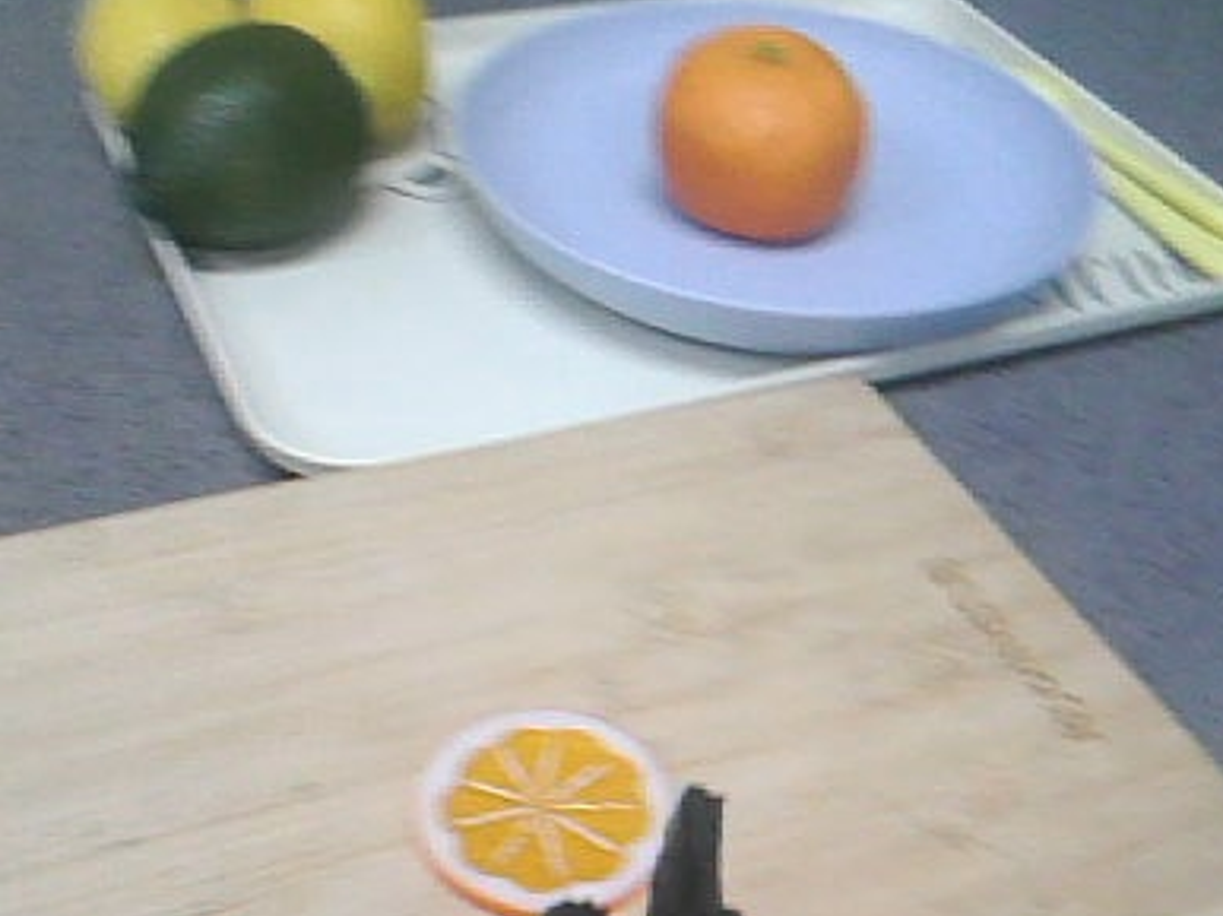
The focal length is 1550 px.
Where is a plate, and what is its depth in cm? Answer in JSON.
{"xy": [977, 198], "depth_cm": 58.7}
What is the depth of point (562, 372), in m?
0.487
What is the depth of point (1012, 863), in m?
0.342
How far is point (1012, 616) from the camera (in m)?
0.399
